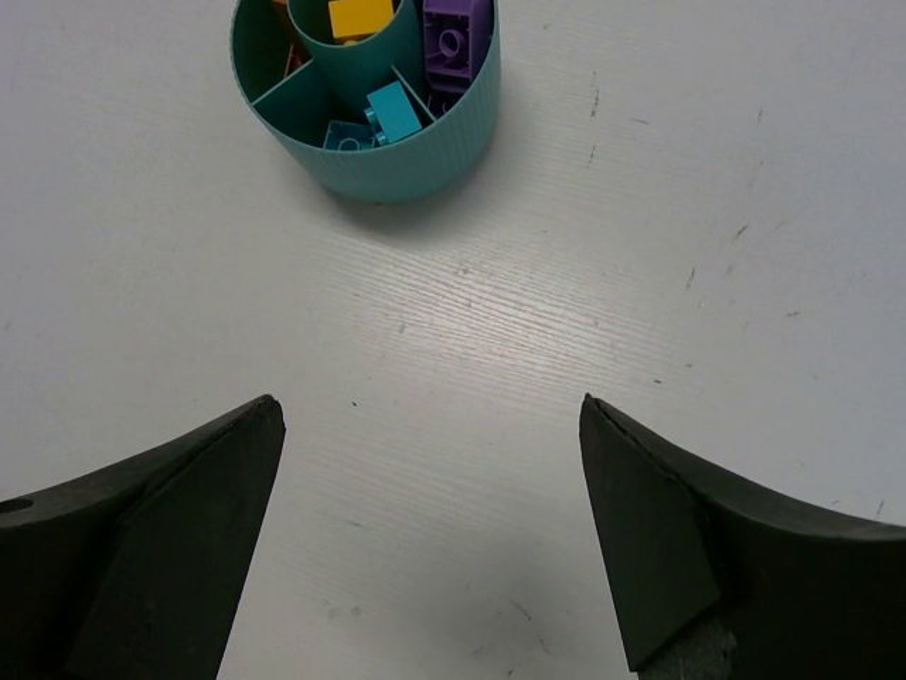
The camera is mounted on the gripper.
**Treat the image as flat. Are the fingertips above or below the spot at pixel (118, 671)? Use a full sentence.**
The fingertips appear above the spot at pixel (118, 671) in the image.

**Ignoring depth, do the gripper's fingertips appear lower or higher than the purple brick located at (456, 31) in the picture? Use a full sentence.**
The gripper's fingertips are lower in the picture.

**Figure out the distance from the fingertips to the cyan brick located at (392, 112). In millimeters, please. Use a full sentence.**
The separation between the fingertips and the cyan brick located at (392, 112) measures 199 millimeters.

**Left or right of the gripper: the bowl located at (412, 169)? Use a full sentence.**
Compared with the jaws, the bowl located at (412, 169) is off to the left.

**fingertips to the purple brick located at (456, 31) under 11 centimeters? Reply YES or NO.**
NO

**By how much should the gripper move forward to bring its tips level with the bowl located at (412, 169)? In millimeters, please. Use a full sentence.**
The bowl located at (412, 169) lies ahead of the gripper tips, along the gripper axis, by 191 millimeters.

